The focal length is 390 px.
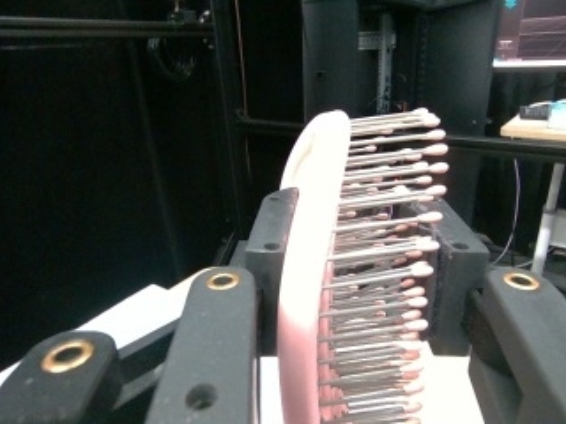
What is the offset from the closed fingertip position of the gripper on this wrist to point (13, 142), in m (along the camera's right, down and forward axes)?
(-0.651, -0.171, 0.853)

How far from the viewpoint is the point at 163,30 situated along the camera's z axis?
3.732 feet

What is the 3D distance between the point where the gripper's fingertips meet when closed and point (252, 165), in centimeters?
139.1

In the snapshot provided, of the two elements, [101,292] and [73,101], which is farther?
[101,292]

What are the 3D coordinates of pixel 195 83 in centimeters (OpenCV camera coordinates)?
(-29.7, -44.2, 135.4)

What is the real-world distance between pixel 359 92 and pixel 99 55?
1.095 meters

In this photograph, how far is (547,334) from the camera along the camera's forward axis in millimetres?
56

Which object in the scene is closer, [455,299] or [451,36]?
[455,299]

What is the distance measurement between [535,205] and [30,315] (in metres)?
1.671

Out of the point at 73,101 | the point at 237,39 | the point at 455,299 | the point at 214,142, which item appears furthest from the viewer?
the point at 214,142

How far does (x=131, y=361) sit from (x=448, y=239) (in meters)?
0.067

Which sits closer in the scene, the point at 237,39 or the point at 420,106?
the point at 237,39

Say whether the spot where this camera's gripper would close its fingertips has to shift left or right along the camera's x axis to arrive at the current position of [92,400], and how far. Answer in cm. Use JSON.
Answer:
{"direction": "left", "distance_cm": 4.6}

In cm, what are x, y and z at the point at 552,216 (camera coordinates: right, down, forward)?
(96.4, 1.6, 128.2)

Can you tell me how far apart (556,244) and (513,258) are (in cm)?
22.1

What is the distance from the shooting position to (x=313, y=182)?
0.083 meters

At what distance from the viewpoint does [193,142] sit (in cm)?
140.8

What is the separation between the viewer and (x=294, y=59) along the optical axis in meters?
1.256

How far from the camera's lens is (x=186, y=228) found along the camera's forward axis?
146.3 centimetres

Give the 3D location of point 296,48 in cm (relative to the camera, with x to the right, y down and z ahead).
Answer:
(4.6, -52.9, 124.0)

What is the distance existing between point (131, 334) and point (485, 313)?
44.4 centimetres

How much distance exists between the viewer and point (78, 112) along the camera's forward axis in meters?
1.071

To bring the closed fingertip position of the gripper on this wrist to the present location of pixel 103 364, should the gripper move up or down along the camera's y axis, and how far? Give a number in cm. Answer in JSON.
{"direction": "down", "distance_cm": 1.7}

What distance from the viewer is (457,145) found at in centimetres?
90.4

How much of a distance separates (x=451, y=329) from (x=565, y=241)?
1.595 metres

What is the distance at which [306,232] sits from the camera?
0.256 feet

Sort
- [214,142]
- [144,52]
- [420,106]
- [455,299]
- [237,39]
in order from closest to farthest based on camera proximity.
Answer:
1. [455,299]
2. [144,52]
3. [237,39]
4. [214,142]
5. [420,106]
